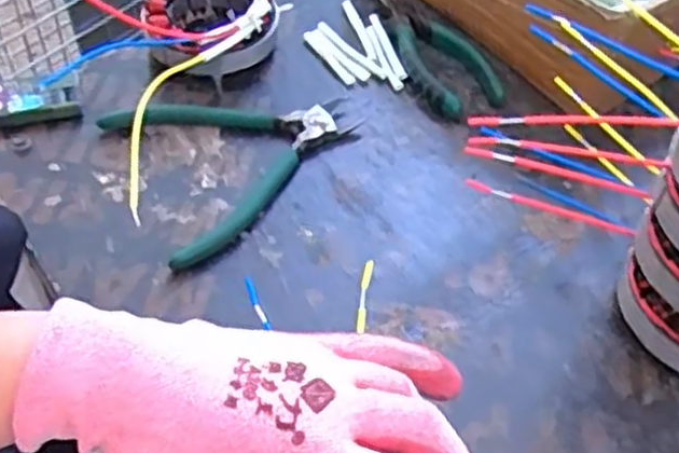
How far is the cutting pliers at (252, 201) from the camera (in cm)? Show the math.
Edge pixels: (107, 132), (348, 132)
Real span parallel to the image plane ≈ 14.4 cm
Span in pixels = 348 - 107 = 241 px
Focal length ≈ 820 px
Depth = focal length · real span / span in pixels = 820 · 14.4 / 241 = 49.0 cm
